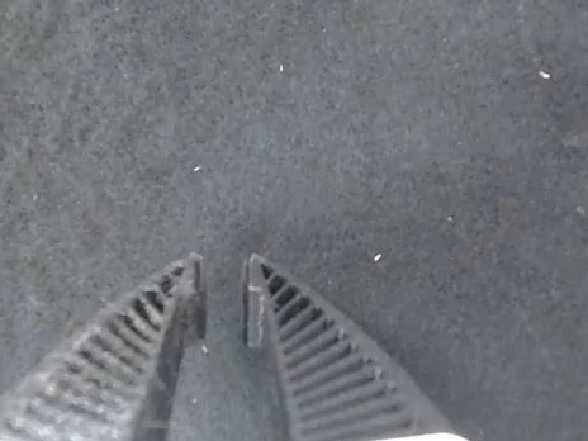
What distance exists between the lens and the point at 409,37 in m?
0.149

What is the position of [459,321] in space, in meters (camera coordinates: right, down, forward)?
(0.041, 0.025, 0.149)

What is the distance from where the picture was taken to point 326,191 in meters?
0.149

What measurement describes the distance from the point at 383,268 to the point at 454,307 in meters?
0.020

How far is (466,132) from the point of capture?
14.9 centimetres

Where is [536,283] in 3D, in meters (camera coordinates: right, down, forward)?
(0.060, 0.015, 0.149)

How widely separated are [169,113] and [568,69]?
0.334 ft

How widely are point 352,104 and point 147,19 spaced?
0.059m

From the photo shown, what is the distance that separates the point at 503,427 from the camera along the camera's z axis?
0.150 metres

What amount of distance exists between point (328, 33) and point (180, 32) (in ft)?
0.128

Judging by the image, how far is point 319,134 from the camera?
149 mm

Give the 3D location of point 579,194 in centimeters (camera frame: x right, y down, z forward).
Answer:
(7.0, -0.7, 14.9)

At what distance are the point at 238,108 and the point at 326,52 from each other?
2.7 cm

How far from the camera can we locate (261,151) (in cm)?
14.9

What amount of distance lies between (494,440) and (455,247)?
1.91 inches

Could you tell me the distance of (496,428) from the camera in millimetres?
150

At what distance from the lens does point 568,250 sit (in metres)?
0.149

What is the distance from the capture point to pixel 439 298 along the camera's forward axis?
0.490 ft
